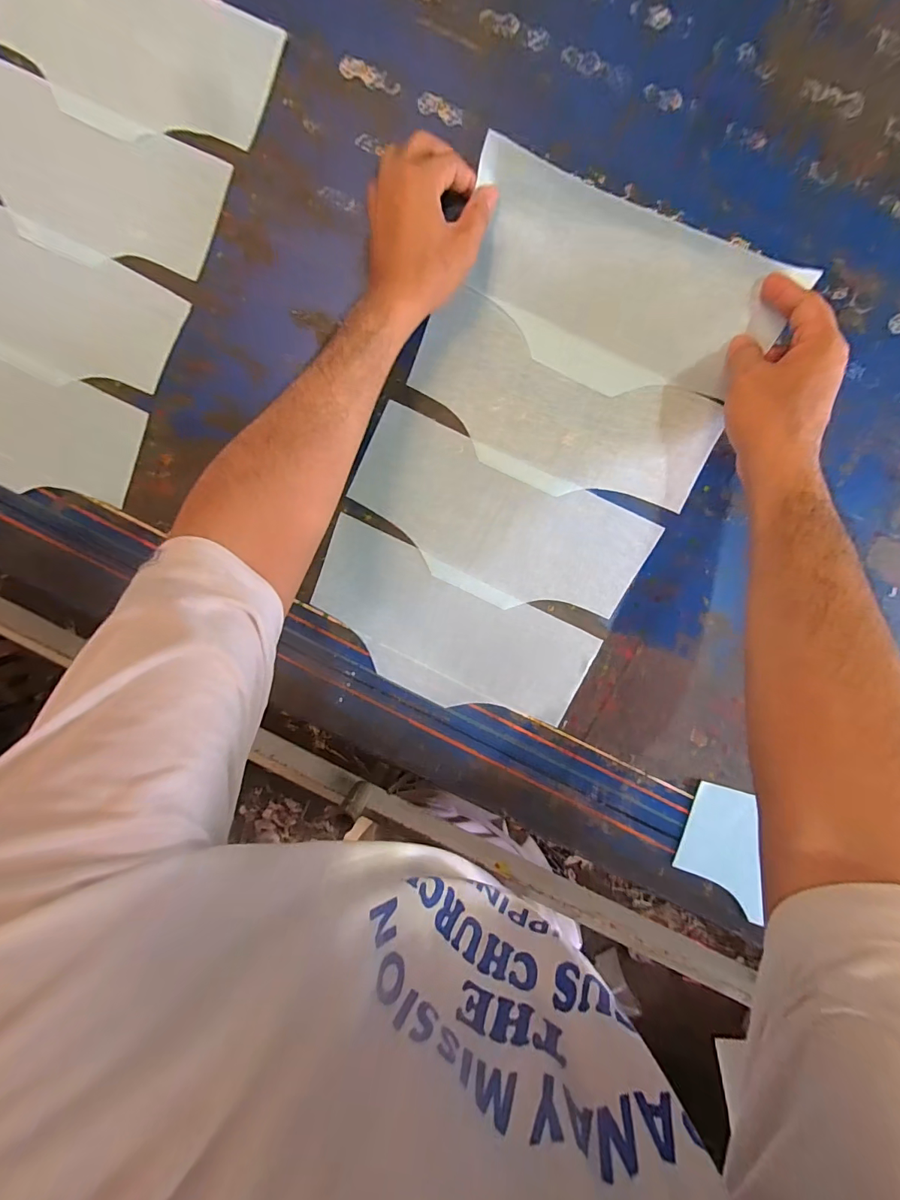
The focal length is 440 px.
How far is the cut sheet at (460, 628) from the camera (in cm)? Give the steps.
Edge pixels: (319, 575), (572, 700)
Real span ~ 28.9 cm
Span in the image = sqrt((572 - 319)**2 + (700 - 575)**2) = 282 px
Distance from the camera = focal length * real span / span in the image = 440 * 28.9 / 282 = 45.1 cm
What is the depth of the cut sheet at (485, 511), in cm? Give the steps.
Edge pixels: (360, 461), (629, 586)
Real span ~ 29.3 cm
Span in the image = sqrt((629 - 360)**2 + (586 - 461)**2) = 297 px
Distance from the camera = focal length * real span / span in the image = 440 * 29.3 / 297 = 43.4 cm
